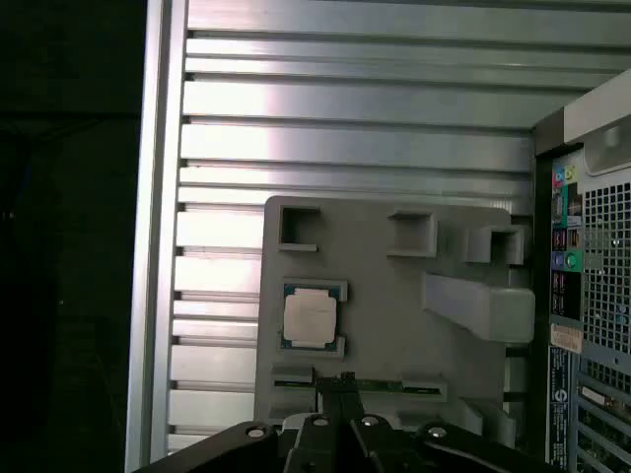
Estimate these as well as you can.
the long green memory stick at (375, 387) camera depth:
32.9 cm
the point at (402, 157) distance from lens:
35.3 cm
camera depth of the point at (283, 247):
30.4 cm
measured depth of the point at (322, 26):
35.7 cm
real distance the long green memory stick at (375, 387) to the point at (322, 26):
32.5 cm
the point at (509, 178) ↔ the point at (283, 247) distance:
21.6 cm
range to the point at (509, 178):
35.3 cm
distance from camera to the point at (175, 171):
35.3 cm
